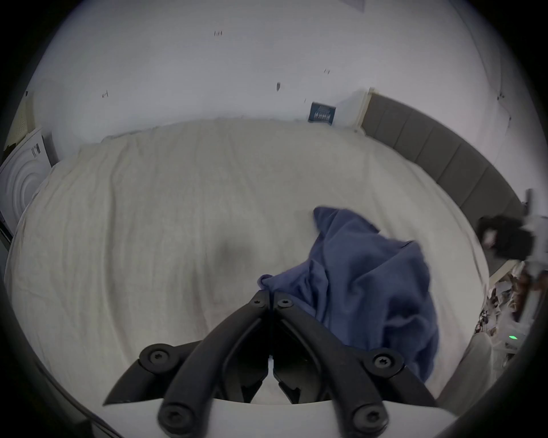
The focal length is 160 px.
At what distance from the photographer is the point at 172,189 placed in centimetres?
25.8

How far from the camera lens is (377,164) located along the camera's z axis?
18.62 inches

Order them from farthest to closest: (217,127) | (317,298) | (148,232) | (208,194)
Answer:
(217,127) > (208,194) > (148,232) > (317,298)

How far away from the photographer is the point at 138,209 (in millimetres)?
215

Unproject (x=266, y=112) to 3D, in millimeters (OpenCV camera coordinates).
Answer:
(-43, -604, 788)

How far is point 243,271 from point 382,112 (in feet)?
3.544

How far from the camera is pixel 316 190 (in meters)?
0.315

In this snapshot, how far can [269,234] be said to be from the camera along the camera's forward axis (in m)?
0.228

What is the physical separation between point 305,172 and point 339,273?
25.9cm

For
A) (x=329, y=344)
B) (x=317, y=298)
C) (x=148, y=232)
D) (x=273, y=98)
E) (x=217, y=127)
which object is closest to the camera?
(x=329, y=344)

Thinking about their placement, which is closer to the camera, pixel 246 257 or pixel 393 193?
pixel 246 257

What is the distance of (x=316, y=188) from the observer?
1.048 ft

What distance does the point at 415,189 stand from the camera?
41.7 cm

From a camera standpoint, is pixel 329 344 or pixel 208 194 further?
pixel 208 194

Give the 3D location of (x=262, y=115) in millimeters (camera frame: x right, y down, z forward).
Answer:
(-67, -585, 794)

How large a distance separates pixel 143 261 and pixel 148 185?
0.572 feet

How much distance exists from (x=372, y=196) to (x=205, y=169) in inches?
14.86

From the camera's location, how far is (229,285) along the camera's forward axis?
0.172 metres

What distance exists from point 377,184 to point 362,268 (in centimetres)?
31.9

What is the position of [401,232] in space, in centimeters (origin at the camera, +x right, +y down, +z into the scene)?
(26.9, 2.8, 27.5)

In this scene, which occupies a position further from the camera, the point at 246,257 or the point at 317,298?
the point at 246,257

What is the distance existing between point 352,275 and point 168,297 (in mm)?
207

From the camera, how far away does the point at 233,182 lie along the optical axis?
293 millimetres
